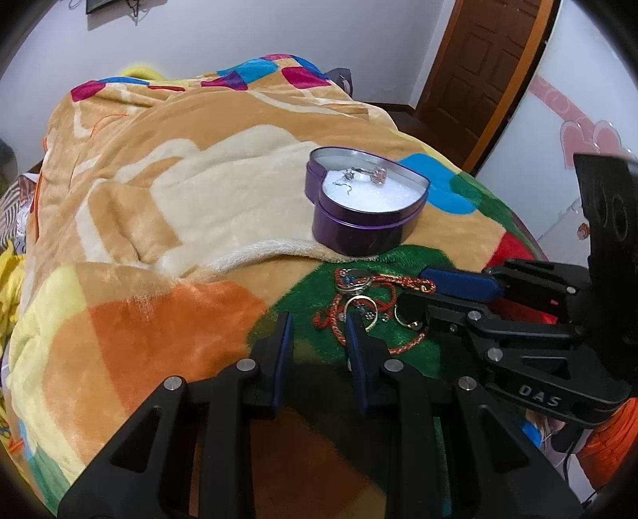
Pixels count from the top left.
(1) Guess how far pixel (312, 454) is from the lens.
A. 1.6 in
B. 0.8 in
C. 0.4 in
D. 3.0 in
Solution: D
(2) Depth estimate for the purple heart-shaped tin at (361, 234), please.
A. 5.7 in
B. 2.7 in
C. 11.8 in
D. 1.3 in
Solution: A
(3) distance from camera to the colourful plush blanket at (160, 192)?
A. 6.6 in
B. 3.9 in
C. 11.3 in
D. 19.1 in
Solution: A
